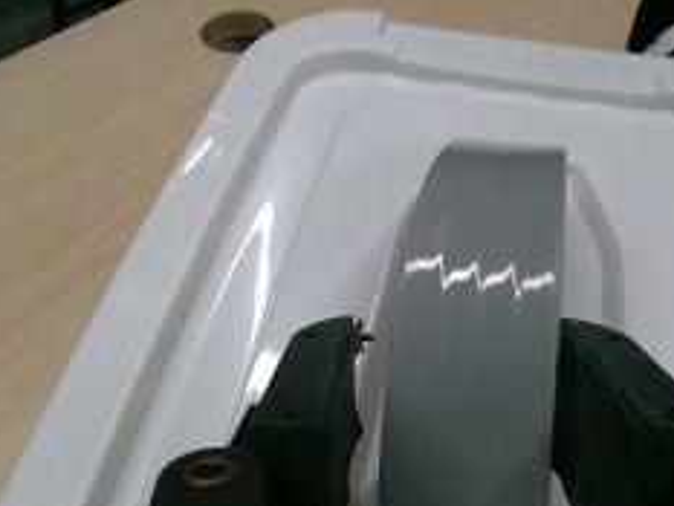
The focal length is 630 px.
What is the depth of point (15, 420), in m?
0.264
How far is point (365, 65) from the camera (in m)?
0.202
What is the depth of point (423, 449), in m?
0.094
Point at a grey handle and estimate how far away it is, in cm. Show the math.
Position in the image: (484, 371)
Endpoints: (387, 388), (554, 399)
Span in pixels = √((554 - 387)² + (399 - 388)²) = 167 px
Real span ≈ 2.5 cm
Distance from the camera = focal length × real span / span in pixels = 630 × 2.5 / 167 = 9.4 cm
